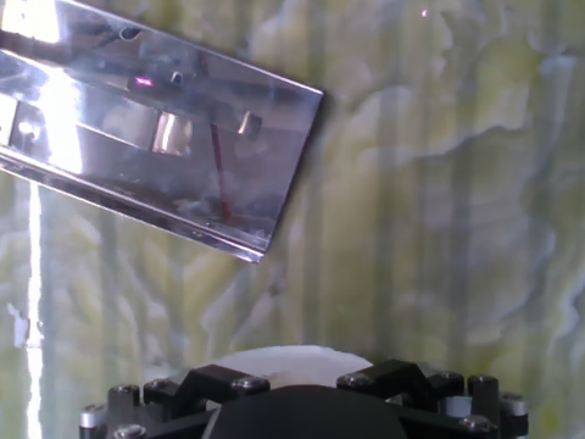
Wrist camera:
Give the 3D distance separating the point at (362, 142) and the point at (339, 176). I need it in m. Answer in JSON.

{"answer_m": 0.022}

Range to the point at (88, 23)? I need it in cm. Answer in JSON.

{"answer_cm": 30.6}

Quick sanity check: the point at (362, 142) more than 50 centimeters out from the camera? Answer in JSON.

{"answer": false}

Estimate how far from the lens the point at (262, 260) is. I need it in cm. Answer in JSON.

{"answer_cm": 31.1}

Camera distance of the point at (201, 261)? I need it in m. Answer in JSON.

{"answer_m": 0.317}

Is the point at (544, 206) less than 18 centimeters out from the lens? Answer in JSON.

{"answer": false}

